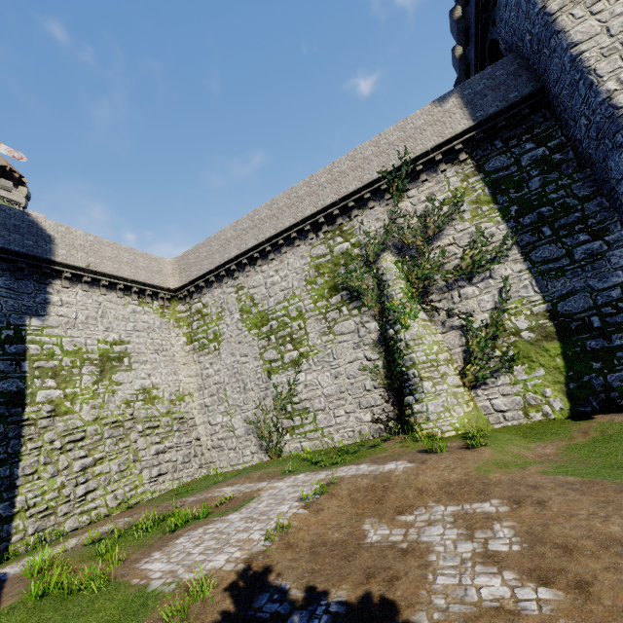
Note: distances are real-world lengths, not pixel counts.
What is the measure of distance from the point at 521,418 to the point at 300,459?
1021 centimetres

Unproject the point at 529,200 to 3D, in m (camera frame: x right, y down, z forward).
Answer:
(9.98, -5.11, 14.29)

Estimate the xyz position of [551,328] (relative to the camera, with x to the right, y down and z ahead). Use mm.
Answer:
(10201, 724, 13242)

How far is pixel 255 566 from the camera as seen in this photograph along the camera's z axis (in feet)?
22.0

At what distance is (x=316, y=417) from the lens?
57.3 ft

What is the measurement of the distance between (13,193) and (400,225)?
66.6 m

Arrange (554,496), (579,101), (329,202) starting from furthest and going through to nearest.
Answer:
(329,202) → (579,101) → (554,496)

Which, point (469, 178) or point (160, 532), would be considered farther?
point (469, 178)

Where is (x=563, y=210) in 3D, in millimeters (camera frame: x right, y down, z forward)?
(11025, -4414, 13648)

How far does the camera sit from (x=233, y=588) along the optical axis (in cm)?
603

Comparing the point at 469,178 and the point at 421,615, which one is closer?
the point at 421,615

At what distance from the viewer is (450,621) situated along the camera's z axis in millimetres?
4332

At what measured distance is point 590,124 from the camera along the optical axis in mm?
12219

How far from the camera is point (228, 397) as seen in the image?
20422mm

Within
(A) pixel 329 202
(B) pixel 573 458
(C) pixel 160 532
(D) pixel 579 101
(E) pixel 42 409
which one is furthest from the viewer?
(A) pixel 329 202

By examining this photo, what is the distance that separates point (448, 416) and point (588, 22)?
52.5ft

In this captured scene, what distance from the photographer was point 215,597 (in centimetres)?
584

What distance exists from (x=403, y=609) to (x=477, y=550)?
6.55ft

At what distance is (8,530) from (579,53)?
27480mm

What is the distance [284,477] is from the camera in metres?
13.3

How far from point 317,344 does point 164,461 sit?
1098 cm

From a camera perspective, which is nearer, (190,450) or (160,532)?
(160,532)

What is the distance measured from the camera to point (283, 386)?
1867 centimetres
